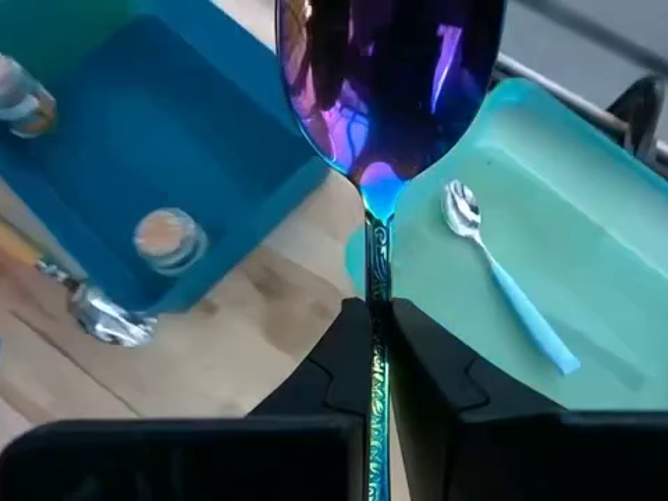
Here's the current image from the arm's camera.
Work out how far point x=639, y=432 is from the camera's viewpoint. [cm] The distance from the camera to point x=639, y=432 is 3.5 cm.
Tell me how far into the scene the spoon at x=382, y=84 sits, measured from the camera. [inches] The z-distance from the camera to the spoon at x=382, y=84 is 3.5 in.
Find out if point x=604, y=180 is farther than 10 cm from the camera Yes.
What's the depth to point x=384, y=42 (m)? Measured from the camera, point x=384, y=42 is 0.086 m away.
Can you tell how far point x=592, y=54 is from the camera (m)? In camera coordinates, point x=592, y=54 has a depth of 1.515 m.
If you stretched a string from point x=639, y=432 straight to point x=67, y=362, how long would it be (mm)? The vector from point x=639, y=432 to point x=67, y=362 has a length of 353 mm.
